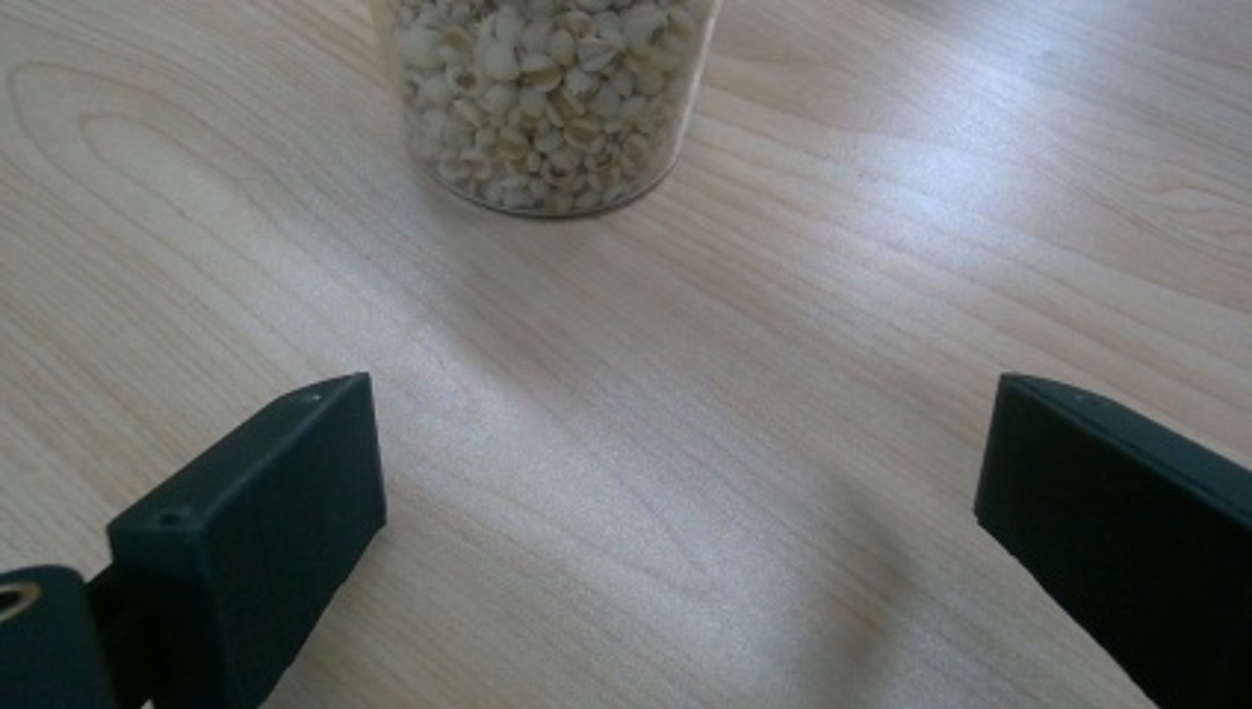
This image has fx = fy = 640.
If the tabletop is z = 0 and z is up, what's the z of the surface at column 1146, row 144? 0 mm
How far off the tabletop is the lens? 107 mm
